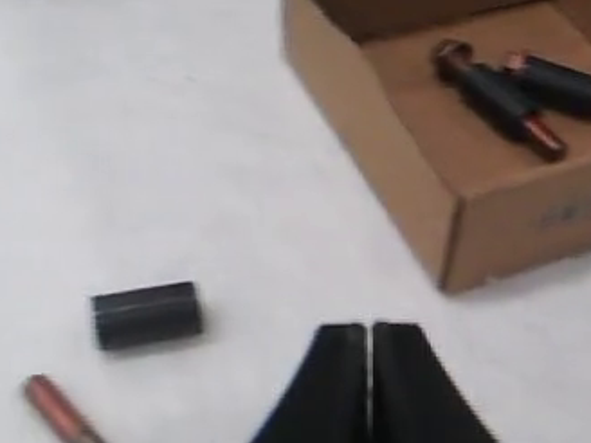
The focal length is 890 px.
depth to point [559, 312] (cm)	31.1
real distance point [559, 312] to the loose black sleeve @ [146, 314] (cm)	14.1
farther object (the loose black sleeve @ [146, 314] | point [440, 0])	point [440, 0]
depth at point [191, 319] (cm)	29.4
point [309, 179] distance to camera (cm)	35.0
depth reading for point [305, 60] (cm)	37.4
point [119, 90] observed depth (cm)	38.0
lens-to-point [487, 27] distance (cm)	41.9
